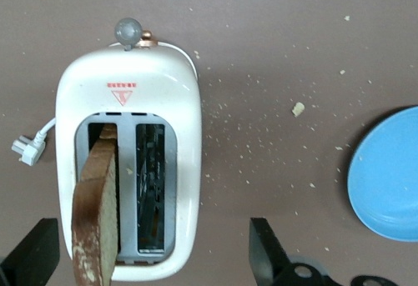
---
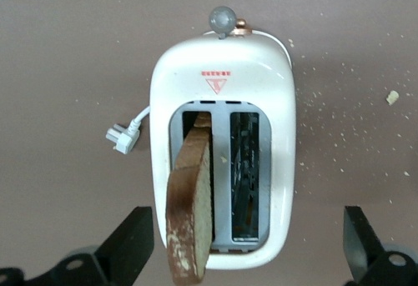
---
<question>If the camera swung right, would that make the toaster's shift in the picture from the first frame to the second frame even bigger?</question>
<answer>no</answer>
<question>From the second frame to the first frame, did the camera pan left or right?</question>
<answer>right</answer>
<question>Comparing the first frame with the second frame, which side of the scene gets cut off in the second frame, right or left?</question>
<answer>right</answer>
